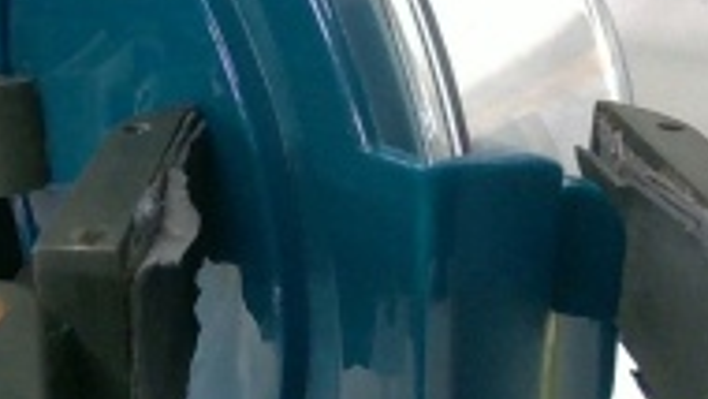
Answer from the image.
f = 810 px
The camera is separated from the spot at (109, 210) by 7.1 cm.
The spot at (348, 229) lies at roughly 8.1 cm from the camera.
The spot at (378, 65) and the spot at (109, 210) sit about 2.8 cm from each other.
The distance between the lens and the spot at (143, 162) is 8.0 cm.
Of the two, the spot at (35, 54) and the spot at (378, 65), the one nearest the camera is the spot at (378, 65).
Taking depth into account, the spot at (516, 311) and the spot at (348, 229) are 1.8 cm apart.
Seen from the camera, the spot at (422, 80) lies at a depth of 8.0 cm.
Along the camera's viewing axis, the spot at (516, 311) is 8.0 cm out.
